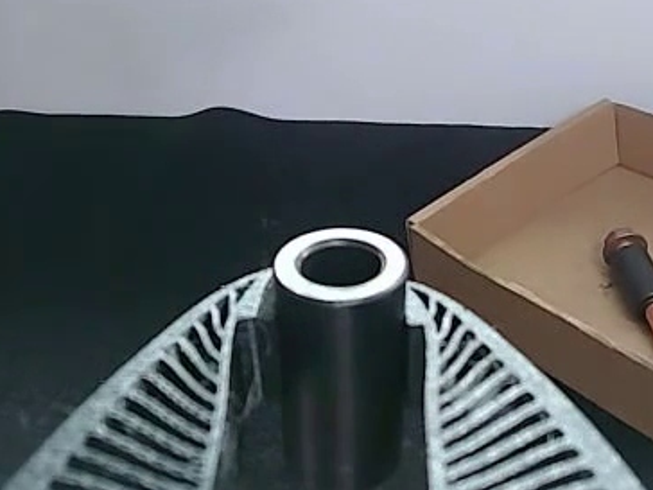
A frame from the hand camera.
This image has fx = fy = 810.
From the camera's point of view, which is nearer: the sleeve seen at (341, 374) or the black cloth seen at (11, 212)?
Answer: the sleeve
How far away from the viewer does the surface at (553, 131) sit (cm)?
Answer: 43.1 cm
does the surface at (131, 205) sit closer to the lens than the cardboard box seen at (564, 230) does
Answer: no
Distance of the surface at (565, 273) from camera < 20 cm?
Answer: no
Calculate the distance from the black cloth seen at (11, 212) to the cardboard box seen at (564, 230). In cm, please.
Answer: 35.4 cm
